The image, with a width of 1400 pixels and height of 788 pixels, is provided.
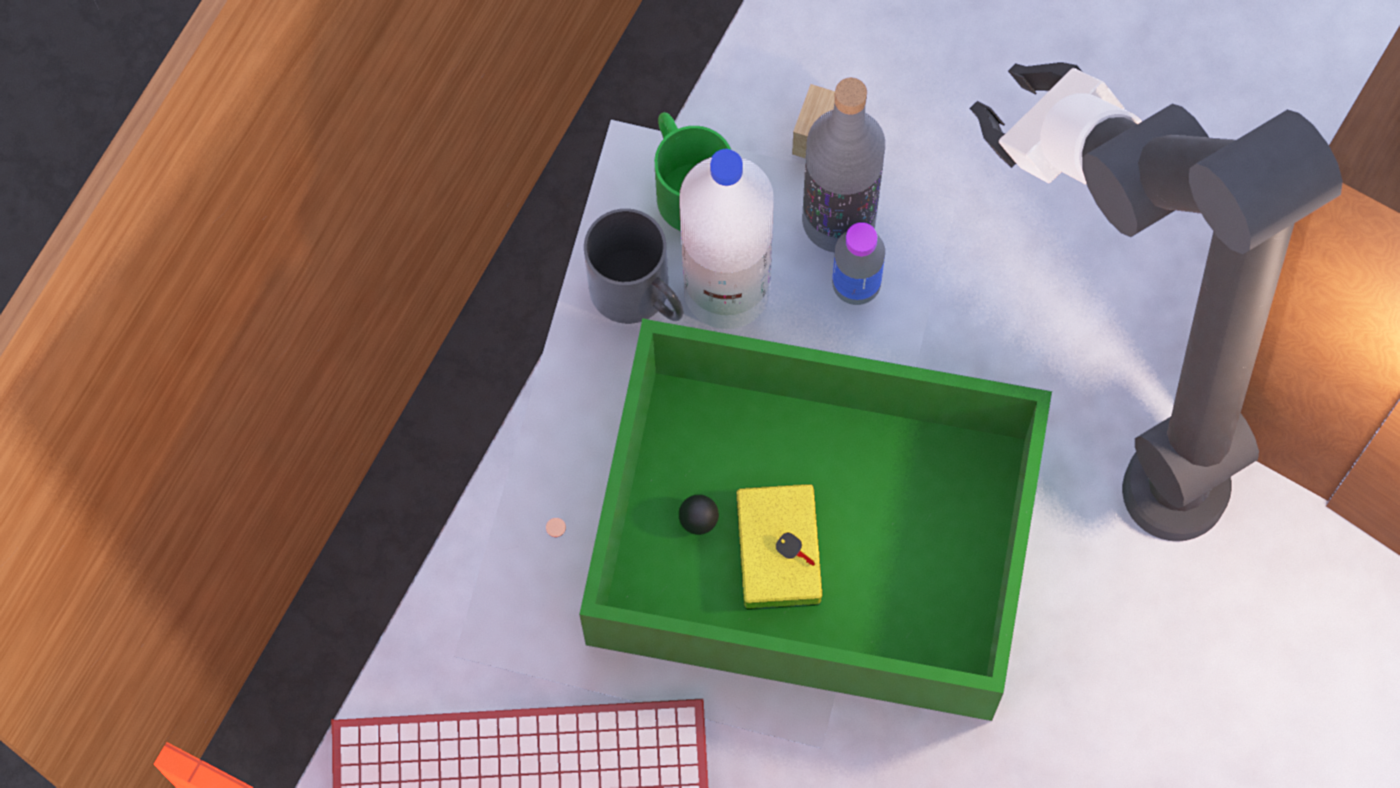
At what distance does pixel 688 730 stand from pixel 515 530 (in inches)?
10.53

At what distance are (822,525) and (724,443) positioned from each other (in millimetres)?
129

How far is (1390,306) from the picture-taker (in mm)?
2293

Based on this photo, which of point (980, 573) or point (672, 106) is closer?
point (980, 573)

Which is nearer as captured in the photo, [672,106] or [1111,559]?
[1111,559]

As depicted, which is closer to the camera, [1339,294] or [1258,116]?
[1339,294]

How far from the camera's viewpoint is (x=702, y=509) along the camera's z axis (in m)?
2.688

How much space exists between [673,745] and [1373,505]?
0.709 meters

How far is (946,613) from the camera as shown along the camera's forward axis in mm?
2692

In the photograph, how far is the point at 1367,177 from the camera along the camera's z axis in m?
2.160

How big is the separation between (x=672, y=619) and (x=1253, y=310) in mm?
634

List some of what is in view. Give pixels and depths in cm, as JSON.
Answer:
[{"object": "ball", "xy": [698, 514], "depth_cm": 268.7}, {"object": "sponge", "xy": [761, 554], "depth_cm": 268.1}]

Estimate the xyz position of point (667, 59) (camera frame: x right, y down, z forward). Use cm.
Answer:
(-4.5, -45.9, 379.0)

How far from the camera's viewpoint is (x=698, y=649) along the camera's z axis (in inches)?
102.94

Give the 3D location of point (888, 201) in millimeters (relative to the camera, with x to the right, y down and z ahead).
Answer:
(194, -198, 2839)

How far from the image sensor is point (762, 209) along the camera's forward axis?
257.2 cm

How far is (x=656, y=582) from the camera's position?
2705 millimetres

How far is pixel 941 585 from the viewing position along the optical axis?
2.701 meters
